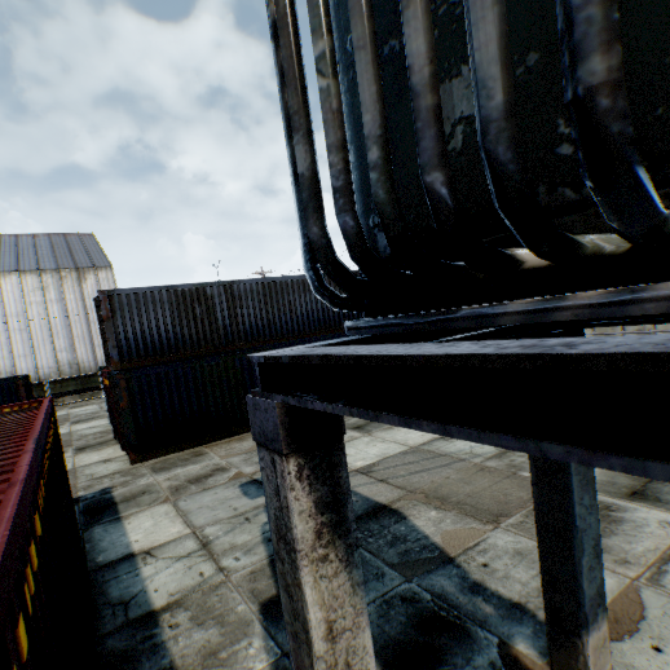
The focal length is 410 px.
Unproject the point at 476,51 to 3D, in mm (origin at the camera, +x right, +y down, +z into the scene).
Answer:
(316, -639, 994)

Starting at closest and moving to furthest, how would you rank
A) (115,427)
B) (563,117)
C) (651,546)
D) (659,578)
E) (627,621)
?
(563,117), (627,621), (659,578), (651,546), (115,427)

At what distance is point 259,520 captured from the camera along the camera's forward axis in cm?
799

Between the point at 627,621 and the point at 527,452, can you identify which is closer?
the point at 527,452

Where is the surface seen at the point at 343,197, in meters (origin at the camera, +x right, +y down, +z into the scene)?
(0.02, -0.48, 1.49)

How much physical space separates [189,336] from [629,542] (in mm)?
14895

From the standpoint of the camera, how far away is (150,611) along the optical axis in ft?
18.3

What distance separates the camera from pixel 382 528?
283 inches

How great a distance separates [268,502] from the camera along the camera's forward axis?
1.94 metres

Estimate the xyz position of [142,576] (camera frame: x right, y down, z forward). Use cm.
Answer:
(-320, 401, 648)

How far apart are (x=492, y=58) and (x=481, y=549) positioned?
6807mm

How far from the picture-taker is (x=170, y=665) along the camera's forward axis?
4.58 metres

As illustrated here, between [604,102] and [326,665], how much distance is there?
2.20 metres

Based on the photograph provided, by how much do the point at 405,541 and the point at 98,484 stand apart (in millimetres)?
9263

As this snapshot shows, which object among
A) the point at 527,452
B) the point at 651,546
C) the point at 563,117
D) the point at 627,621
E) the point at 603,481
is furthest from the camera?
the point at 603,481

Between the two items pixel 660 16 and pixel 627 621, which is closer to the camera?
pixel 660 16

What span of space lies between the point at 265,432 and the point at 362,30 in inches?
59.1

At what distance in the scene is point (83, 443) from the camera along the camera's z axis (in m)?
16.9

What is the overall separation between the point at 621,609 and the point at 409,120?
5833 millimetres

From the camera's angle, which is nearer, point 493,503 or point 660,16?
point 660,16

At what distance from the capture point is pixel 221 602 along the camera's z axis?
18.5 ft

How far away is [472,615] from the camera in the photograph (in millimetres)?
4937

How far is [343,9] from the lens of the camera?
2.16 m
